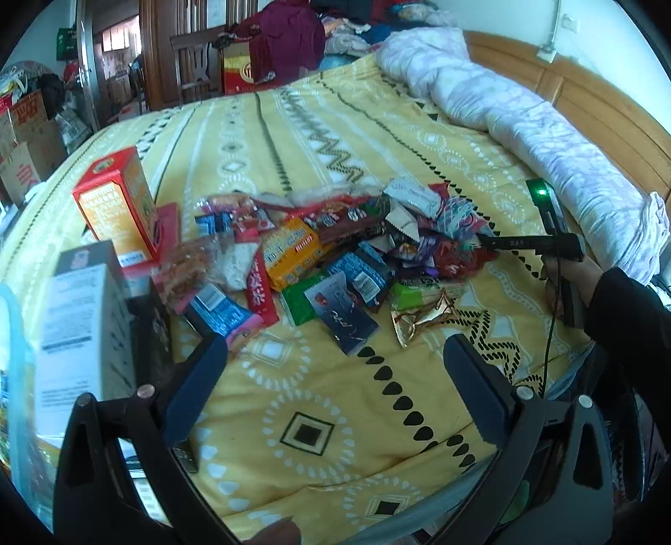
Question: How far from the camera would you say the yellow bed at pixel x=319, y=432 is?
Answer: 0.191 meters

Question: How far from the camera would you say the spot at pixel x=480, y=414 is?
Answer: 0.068 meters

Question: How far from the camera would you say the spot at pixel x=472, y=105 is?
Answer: 0.603 meters

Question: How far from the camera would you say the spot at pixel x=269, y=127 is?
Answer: 0.626 meters

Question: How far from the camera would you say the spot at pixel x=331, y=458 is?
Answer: 0.176 meters

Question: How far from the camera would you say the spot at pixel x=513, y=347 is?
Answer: 0.244 meters

